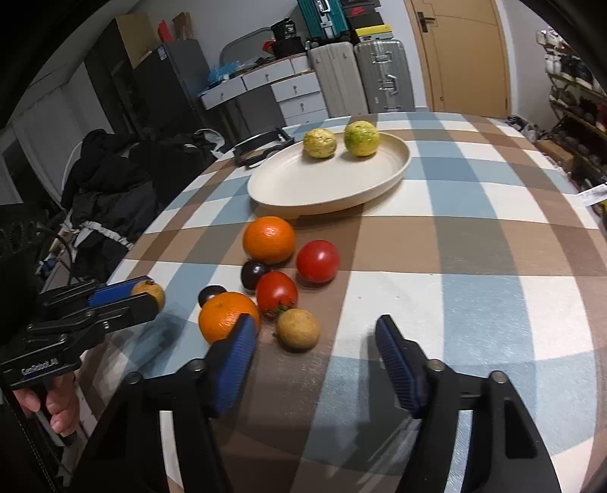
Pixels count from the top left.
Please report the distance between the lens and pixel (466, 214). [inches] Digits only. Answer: 7.2
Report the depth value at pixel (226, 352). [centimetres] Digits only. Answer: 8.3
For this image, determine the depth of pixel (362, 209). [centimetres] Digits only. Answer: 22.7
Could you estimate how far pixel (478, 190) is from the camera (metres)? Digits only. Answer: 0.200
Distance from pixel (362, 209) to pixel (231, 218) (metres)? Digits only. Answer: 0.168
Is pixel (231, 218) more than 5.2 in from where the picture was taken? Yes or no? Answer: Yes
